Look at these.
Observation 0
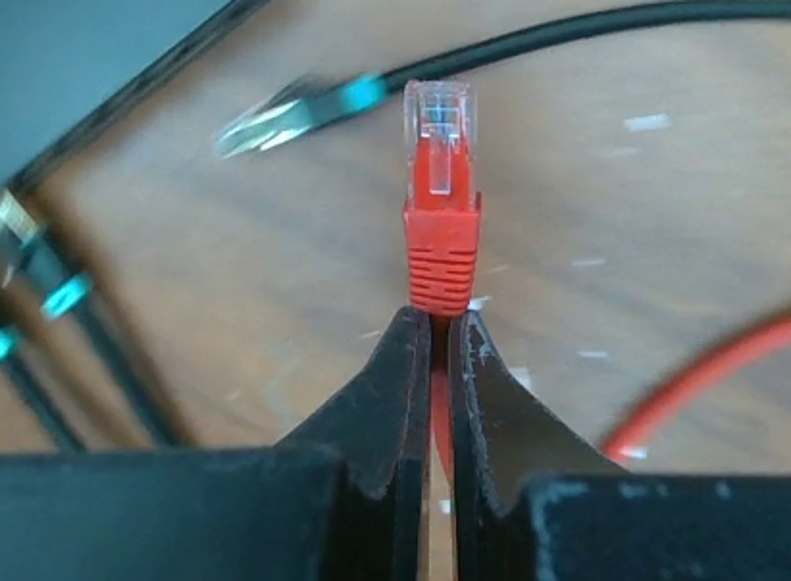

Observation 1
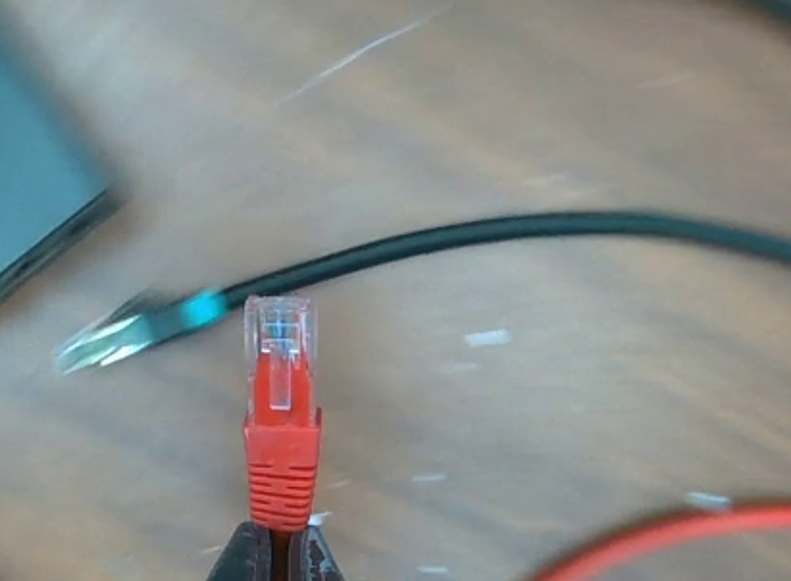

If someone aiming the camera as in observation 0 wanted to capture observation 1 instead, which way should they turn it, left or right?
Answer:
right
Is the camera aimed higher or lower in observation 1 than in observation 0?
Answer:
higher
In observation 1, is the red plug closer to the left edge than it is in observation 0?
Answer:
yes
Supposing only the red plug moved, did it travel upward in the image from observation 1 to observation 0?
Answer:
yes
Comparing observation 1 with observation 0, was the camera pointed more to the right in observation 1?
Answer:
yes
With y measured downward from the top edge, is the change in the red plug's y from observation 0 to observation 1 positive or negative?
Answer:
positive
